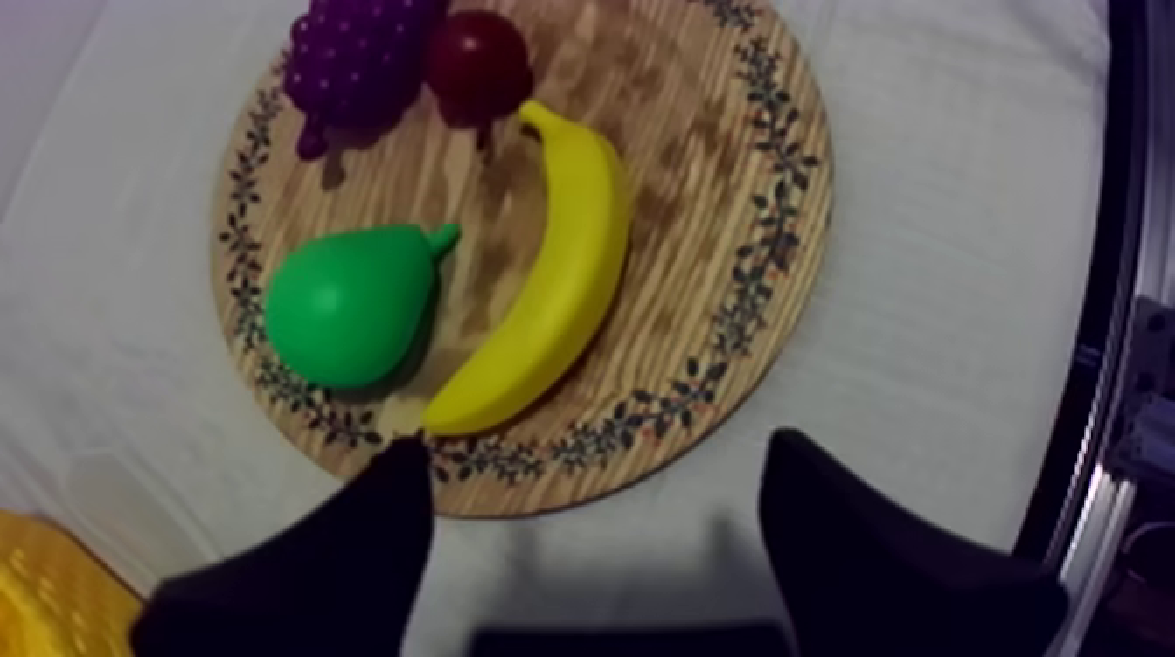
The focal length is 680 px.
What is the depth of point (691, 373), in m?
0.28
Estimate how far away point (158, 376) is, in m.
0.36
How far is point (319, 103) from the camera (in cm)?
31.9
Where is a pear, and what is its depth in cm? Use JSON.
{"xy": [350, 306], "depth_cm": 27.8}
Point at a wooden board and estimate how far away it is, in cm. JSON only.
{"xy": [700, 210], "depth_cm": 30.4}
